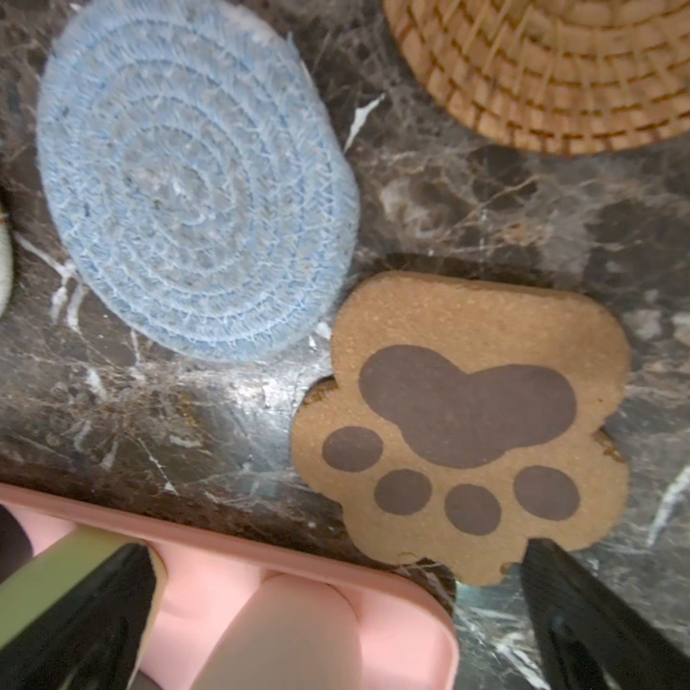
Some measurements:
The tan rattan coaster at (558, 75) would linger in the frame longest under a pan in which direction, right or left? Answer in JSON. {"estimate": "right"}
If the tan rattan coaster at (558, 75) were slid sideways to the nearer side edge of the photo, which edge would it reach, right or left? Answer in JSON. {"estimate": "right"}
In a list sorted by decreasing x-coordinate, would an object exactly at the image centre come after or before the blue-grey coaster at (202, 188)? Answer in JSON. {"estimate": "before"}
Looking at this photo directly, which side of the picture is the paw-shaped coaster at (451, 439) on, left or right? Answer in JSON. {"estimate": "right"}
